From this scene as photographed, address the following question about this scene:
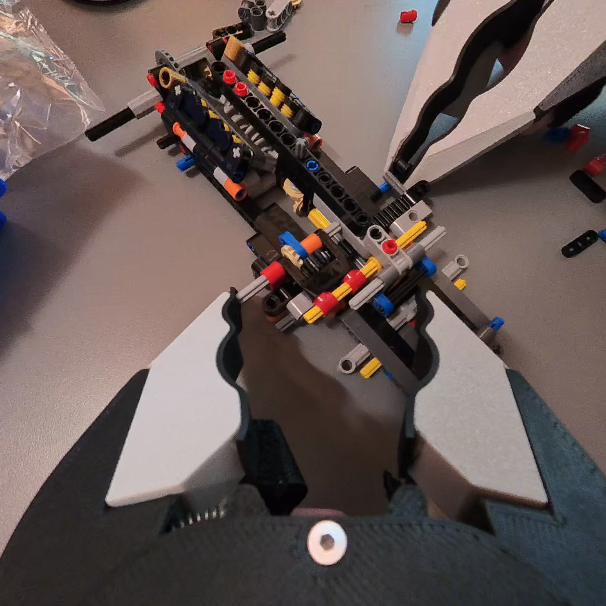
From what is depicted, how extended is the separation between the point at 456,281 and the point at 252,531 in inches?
5.88

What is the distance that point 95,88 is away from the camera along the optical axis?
190mm

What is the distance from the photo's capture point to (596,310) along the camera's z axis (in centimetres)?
15.8

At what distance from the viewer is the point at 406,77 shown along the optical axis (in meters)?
0.203

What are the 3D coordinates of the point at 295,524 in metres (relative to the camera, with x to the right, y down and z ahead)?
(-0.001, 0.036, 0.049)

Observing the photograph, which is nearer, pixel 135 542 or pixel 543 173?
pixel 135 542

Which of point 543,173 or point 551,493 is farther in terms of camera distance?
point 543,173

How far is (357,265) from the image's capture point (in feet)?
0.462

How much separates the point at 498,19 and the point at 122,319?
0.683ft

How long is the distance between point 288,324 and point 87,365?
0.290 ft

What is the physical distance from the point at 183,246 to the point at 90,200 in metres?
0.051

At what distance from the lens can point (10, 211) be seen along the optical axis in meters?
0.166

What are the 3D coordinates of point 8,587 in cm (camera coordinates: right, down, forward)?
(-4.4, 4.3, 4.9)

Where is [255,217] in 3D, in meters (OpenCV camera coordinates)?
(-0.022, -0.040, 0.158)

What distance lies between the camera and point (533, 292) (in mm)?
160

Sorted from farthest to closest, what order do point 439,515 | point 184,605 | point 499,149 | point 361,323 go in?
point 499,149 → point 361,323 → point 439,515 → point 184,605

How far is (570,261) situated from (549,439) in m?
0.152

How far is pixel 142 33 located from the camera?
0.668ft

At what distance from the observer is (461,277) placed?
0.162m

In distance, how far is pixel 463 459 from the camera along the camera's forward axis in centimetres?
6.0

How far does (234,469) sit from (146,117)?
191 mm

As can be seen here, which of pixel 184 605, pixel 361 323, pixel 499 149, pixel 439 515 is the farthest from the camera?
pixel 499 149

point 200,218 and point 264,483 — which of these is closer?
point 264,483
